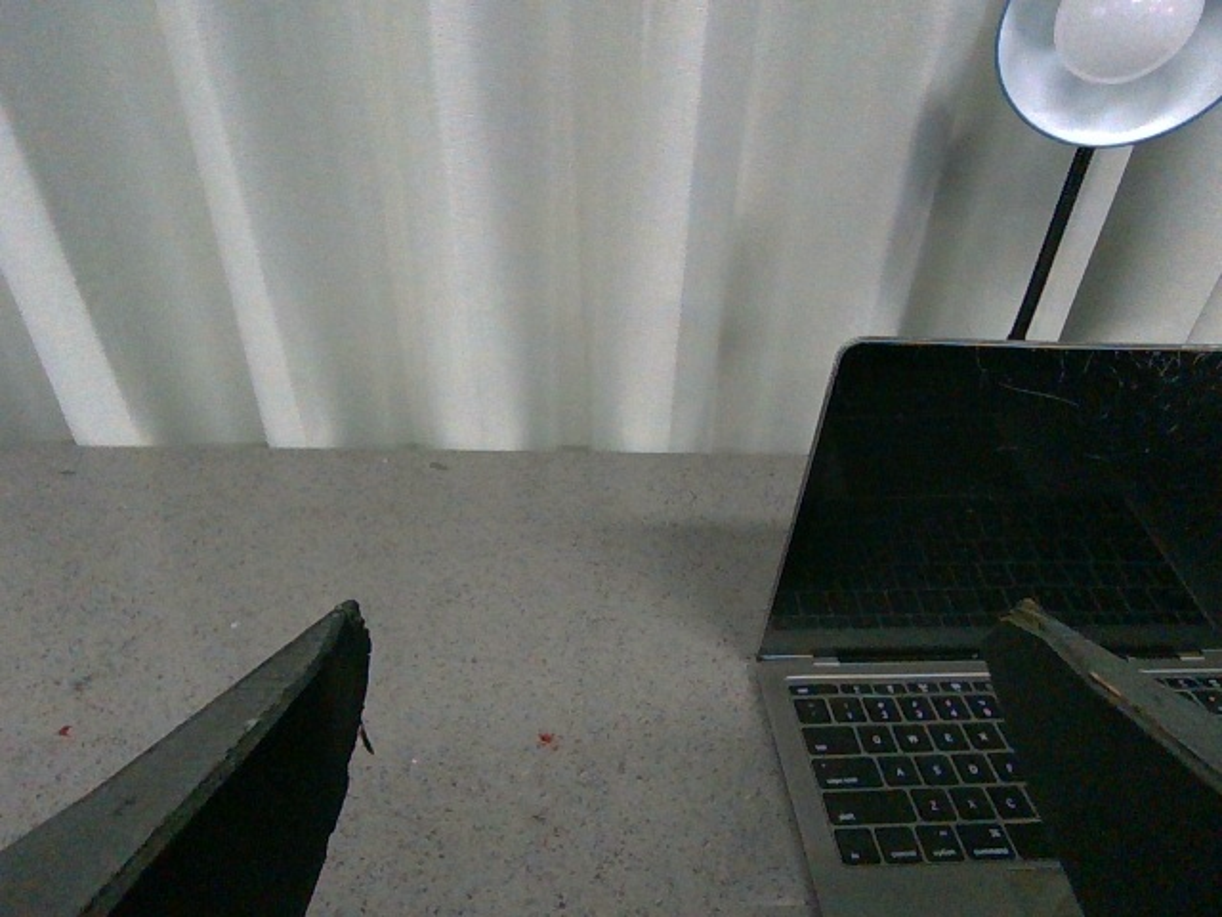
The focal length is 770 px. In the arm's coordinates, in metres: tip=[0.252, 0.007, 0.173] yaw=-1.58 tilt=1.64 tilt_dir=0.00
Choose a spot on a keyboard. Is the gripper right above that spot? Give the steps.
Keyboard: pixel (900, 755)
Spot straight below the gripper: below the picture
Error right in the picture ≈ 0.140 m
Error up in the picture ≈ 0.193 m
Picture right, in the arm's axes = (cos(yaw), sin(yaw)) = (cos(-1.58), sin(-1.58)) = (-0.009, -1.000)
Picture up, in the arm's axes = (-sin(yaw), cos(yaw)) = (1.000, -0.009)
Move = error right * picture right + error up * picture up = 0.140 * (-0.009, -1.000) + 0.193 * (1.000, -0.009) = (0.192, -0.142) m
New position = tip + move = (0.252, 0.007) + (0.192, -0.142) = (0.444, -0.135) m
Length of the move = sqrt(0.192^2 + (-0.142)^2) = 0.239 m
Lined up (within 0.02 m)? 0.239 >= 0.02, so no
